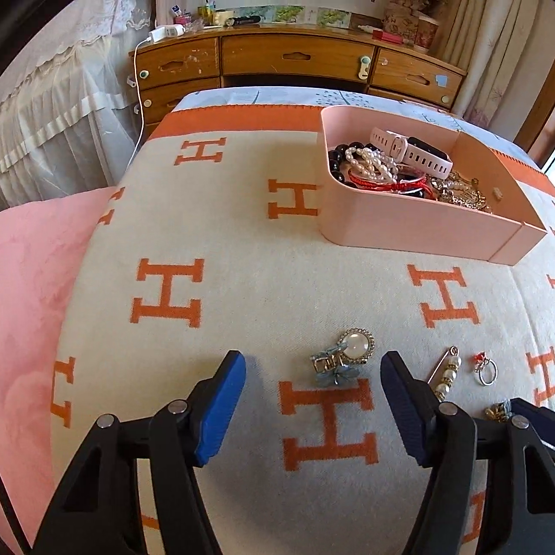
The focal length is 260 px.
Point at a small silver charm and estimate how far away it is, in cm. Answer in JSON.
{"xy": [336, 365], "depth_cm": 12.3}
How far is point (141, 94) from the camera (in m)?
0.601
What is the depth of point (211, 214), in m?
0.168
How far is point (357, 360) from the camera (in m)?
0.129
